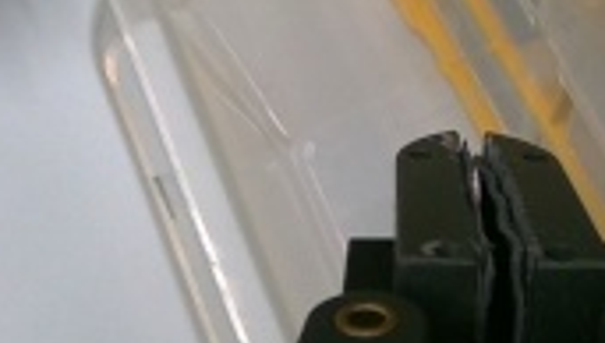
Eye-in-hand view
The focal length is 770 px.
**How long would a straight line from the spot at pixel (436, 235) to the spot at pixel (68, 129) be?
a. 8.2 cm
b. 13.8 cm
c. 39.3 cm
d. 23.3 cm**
c.

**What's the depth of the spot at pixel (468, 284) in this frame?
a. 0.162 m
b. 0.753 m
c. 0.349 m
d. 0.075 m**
d.

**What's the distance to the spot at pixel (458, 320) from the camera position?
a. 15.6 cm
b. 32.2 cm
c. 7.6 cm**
c.

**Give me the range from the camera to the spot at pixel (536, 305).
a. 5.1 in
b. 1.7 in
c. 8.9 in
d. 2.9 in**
d.

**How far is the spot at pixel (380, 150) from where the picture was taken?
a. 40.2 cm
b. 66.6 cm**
a.

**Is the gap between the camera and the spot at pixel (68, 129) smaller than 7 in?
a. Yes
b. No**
b.

